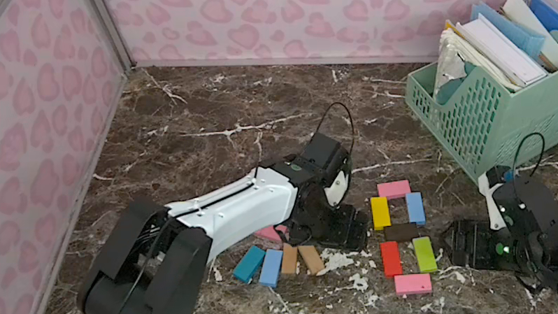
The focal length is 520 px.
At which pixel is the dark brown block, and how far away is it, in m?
(395, 231), 0.959 m
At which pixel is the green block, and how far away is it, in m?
(427, 261), 0.908 m
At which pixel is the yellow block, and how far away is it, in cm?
(382, 214), 97.3 cm
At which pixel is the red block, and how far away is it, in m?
(391, 251), 0.927 m
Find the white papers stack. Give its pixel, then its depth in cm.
(466, 43), 89.8 cm
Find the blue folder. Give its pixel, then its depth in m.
(552, 18), 0.995 m
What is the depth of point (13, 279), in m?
0.883
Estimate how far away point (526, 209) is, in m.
0.624
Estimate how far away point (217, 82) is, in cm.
121.2
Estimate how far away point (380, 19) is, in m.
1.190
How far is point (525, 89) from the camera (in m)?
0.820
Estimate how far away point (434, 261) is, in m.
0.910
